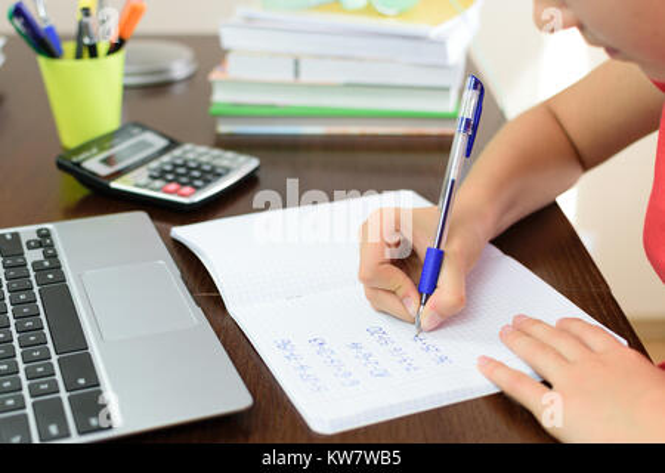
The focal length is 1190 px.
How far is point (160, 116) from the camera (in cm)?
108.5
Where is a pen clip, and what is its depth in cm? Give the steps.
Position in the image: (478, 113)
Edge pixels: (470, 155), (478, 79)
Size in pixels = sqrt((478 - 470)^2 + (155 - 79)^2) = 76 px
Actual size ≈ 4.8 cm
Distance = focal length * actual size / size in pixels = 1190 * 4.8 / 76 = 75.2 cm
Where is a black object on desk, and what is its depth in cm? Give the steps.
Position in the image: (155, 167)
Edge pixels: (58, 158), (251, 173)
Size in pixels = sqrt((251 - 58)^2 + (173 - 158)^2) = 194 px
Actual size ≈ 15.3 cm
Distance = focal length * actual size / size in pixels = 1190 * 15.3 / 194 = 93.9 cm
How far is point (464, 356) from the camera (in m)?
0.731
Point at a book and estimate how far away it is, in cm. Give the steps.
Position in the image: (343, 324)
Edge pixels: (172, 235), (535, 374)
Size in pixels = sqrt((535 - 172)^2 + (374 - 235)^2) = 389 px
Actual size ≈ 25.0 cm
Distance = focal length * actual size / size in pixels = 1190 * 25.0 / 389 = 76.5 cm
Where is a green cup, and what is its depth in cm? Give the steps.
Position in the image: (83, 93)
Edge pixels: (73, 42), (84, 141)
Size in pixels = sqrt((84 - 73)^2 + (141 - 42)^2) = 100 px
Actual size ≈ 8.2 cm
Distance = focal length * actual size / size in pixels = 1190 * 8.2 / 100 = 97.6 cm
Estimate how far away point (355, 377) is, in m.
0.709
